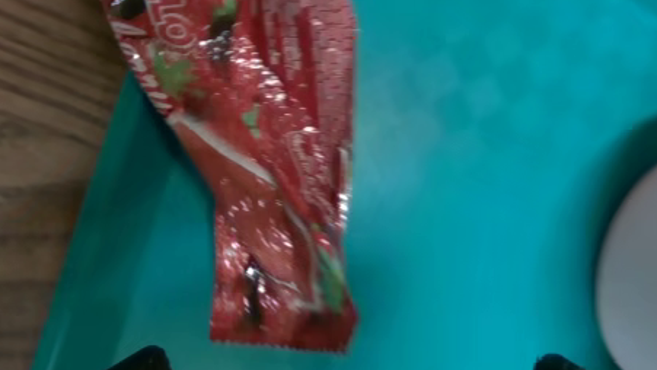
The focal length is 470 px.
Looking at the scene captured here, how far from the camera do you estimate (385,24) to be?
0.142 meters

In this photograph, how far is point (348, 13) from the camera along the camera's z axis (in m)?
0.112

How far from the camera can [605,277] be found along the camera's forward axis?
158 mm

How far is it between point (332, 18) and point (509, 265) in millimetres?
104

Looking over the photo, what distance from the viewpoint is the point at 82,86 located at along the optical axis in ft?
0.422

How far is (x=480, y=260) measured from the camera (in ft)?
0.519

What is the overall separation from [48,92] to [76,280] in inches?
1.94

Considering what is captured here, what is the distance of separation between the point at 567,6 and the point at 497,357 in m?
0.124

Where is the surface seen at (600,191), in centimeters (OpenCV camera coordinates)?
(9.9, 0.2, 16.7)

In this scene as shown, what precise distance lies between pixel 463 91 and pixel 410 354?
89 millimetres

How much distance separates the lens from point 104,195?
0.383 feet

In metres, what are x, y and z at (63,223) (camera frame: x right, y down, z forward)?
(-0.071, 0.011, 0.131)

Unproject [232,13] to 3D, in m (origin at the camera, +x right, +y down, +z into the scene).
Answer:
(-0.022, -0.040, 0.113)

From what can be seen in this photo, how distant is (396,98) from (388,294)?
0.062 m

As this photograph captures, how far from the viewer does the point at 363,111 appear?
143 millimetres

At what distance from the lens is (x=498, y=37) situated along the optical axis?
15.1cm

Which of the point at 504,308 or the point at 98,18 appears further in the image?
the point at 504,308

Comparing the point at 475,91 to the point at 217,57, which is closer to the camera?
the point at 217,57

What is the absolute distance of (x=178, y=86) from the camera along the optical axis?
110mm

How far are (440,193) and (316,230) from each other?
5.3cm

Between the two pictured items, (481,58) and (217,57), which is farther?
(481,58)
